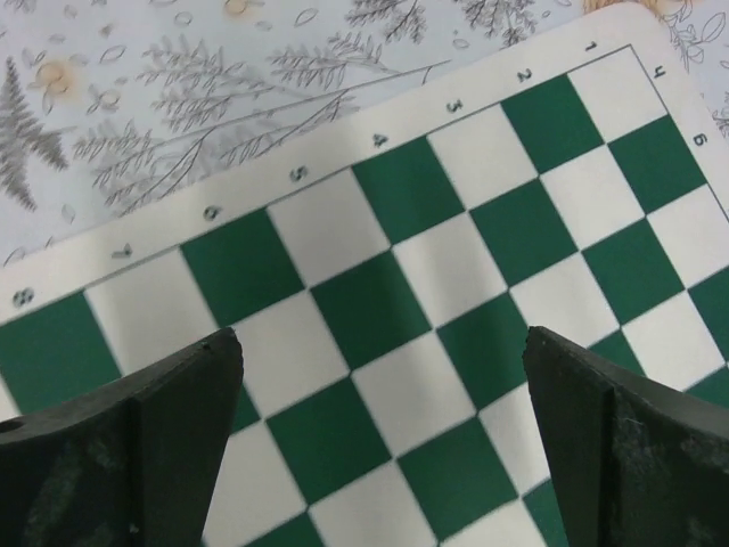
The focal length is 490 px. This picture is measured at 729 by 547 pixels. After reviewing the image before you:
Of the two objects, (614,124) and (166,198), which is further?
(614,124)

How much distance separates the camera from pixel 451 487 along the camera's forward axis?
0.618ft

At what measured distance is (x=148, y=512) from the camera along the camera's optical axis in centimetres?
9.3

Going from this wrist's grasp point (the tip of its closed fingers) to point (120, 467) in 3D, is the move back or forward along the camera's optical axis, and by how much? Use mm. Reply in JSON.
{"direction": "back", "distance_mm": 65}

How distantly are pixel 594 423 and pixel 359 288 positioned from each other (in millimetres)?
113

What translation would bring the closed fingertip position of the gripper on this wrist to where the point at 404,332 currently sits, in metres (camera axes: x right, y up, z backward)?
(0.011, -0.003, -0.047)

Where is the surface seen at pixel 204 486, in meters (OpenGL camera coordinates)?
(-0.039, -0.052, -0.121)

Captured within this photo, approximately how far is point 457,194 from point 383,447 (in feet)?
0.351

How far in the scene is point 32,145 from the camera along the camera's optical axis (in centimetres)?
19.3

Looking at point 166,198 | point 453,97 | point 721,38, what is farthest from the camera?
point 721,38

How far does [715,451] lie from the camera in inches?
2.42

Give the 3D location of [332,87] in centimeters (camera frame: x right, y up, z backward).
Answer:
(-1.4, 7.9, -21.0)

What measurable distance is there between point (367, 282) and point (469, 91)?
0.097 meters

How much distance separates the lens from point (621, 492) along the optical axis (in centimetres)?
8.7

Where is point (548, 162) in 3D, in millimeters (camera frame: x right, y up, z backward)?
(82, 49, -215)

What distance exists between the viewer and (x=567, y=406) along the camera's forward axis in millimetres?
113

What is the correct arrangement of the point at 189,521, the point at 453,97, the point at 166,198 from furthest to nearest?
1. the point at 453,97
2. the point at 166,198
3. the point at 189,521

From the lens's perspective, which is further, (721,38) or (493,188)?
(721,38)

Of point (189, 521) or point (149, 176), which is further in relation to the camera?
point (149, 176)

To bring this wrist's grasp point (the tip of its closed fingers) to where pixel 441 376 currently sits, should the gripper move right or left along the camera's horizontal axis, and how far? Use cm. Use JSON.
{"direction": "right", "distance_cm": 2.5}

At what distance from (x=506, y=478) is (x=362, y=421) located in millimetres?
62

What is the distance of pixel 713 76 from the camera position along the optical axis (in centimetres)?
23.2

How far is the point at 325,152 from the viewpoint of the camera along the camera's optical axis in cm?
20.5

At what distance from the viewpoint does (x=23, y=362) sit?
0.180m

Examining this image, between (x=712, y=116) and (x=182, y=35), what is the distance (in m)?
0.245

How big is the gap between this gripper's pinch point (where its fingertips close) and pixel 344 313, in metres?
0.048

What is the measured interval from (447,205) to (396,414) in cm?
8.8
